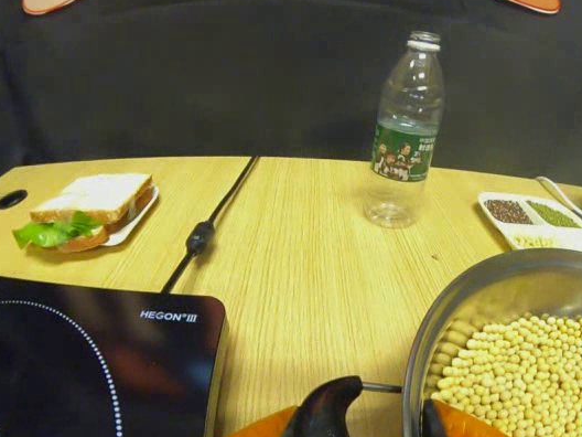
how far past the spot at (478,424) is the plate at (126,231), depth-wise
About 24.2 cm.
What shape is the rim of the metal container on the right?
The rim is round.
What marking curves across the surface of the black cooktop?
A curved line of small white dots runs across it.
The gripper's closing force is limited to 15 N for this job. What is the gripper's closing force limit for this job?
The closing force limit is 15 N.
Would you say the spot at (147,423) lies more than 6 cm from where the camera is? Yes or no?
yes
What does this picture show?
It shows a wooden table holding a sandwich, a black electric cooktop, a clear plastic bottle, a divided white dish of beans or grains and a metal pot of pale yellow beans, with part of a gripper at the bottom.
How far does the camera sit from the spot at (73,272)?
The spot at (73,272) sits about 29.7 cm away.
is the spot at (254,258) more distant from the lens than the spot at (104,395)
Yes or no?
yes
